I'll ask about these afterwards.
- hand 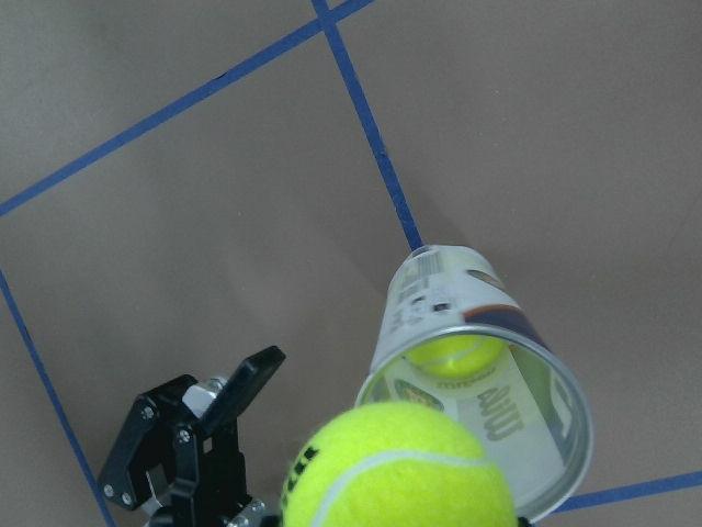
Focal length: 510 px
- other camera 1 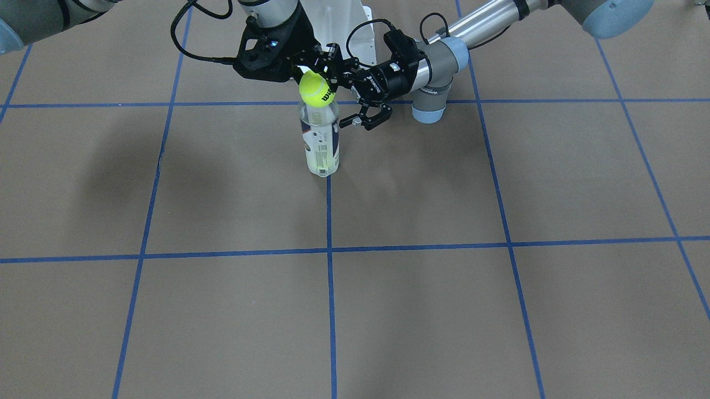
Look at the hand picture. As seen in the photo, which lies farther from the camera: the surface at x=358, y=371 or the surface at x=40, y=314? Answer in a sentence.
It would be the surface at x=40, y=314.
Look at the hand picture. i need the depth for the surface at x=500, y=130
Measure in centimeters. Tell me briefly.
34.7 cm.
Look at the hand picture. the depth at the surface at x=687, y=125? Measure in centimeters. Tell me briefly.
Maybe 31.5 cm.
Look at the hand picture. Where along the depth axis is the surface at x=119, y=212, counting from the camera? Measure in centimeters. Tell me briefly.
Close to 44.8 cm.
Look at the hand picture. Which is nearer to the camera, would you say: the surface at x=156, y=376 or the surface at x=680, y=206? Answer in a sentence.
That's the surface at x=680, y=206.
